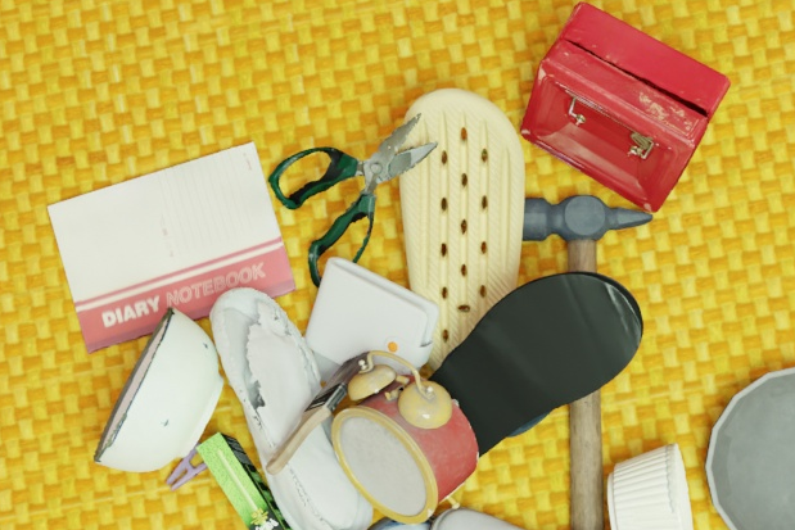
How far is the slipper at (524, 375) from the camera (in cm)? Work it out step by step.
Edges: (457, 403), (629, 291)
True size across the line of sight ≈ 18.0 cm
Size in pixels = √((629 - 457)² + (403 - 291)²) = 205 px
Focal length ≈ 1180 px
Depth = focal length · true size / size in pixels = 1180 · 18.0 / 205 = 103.6 cm
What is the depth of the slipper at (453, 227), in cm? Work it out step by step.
Edges: (439, 88), (439, 363)
True size across the line of sight ≈ 25.2 cm
Size in pixels = 363 - 88 = 275 px
Depth = focal length · true size / size in pixels = 1180 · 25.2 / 275 = 108.1 cm
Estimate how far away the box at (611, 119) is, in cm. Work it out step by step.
Edges: (539, 63), (695, 148)
True size across the line of sight ≈ 15.9 cm
Size in pixels = √((695 - 539)² + (148 - 63)²) = 178 px
Depth = focal length · true size / size in pixels = 1180 · 15.9 / 178 = 105.4 cm
